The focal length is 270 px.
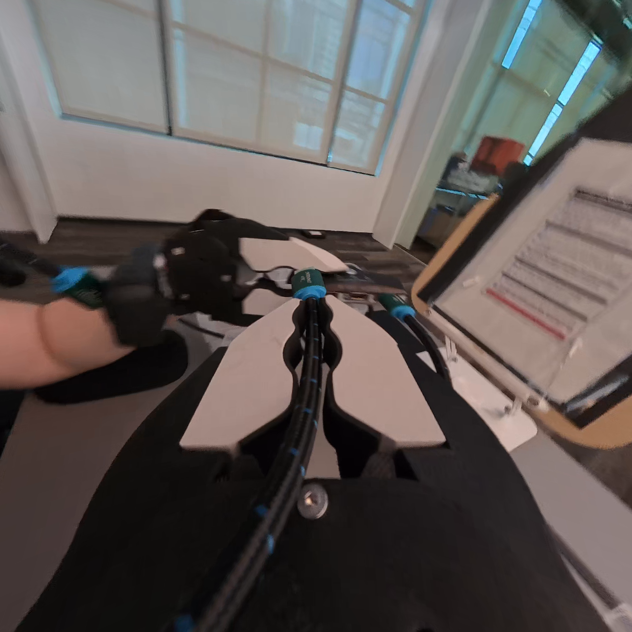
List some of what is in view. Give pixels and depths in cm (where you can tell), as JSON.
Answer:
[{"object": "laminated sheet", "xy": [513, 290], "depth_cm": 39.0}, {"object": "black braided cable", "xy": [307, 376]}, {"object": "grey table", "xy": [51, 478], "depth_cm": 28.7}]

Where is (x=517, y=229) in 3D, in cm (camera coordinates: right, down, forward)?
(30.3, -12.9, 39.9)

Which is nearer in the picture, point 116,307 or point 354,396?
point 354,396

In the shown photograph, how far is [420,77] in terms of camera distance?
9.168ft

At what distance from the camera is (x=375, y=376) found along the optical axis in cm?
8.2

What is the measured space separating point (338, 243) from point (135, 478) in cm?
338.1

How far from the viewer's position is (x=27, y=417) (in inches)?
13.02

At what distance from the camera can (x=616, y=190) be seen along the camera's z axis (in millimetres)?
322

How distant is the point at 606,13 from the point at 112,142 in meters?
5.60

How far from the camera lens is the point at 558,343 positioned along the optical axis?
34.1cm

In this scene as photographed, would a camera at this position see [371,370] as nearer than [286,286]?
Yes

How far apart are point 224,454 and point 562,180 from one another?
519mm

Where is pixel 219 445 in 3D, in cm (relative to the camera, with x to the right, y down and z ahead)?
(-2.3, 3.1, 6.4)

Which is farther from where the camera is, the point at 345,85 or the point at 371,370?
the point at 345,85

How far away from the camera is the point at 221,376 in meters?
0.08

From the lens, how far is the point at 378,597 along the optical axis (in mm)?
39

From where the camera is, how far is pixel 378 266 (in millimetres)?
2938

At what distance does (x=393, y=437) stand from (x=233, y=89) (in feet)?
9.99
